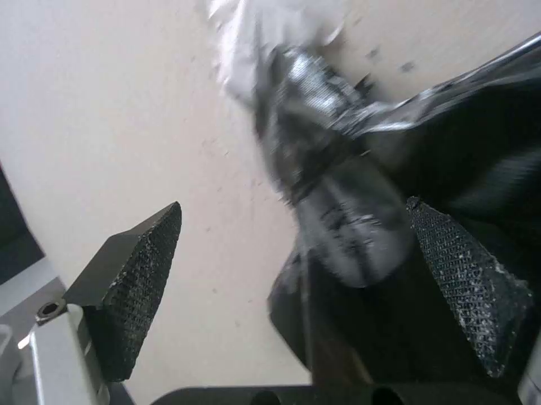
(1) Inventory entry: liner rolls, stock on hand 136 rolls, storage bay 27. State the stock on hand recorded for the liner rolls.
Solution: The stock on hand is 136 rolls.
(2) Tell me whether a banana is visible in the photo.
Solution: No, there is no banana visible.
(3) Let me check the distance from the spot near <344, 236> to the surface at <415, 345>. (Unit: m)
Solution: Roughly 0.054 meters
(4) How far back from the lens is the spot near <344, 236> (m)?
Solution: Roughly 0.139 meters
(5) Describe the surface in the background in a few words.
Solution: A pale, off-white speckled surface
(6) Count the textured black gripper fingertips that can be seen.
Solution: There are two textured black gripper fingertips.
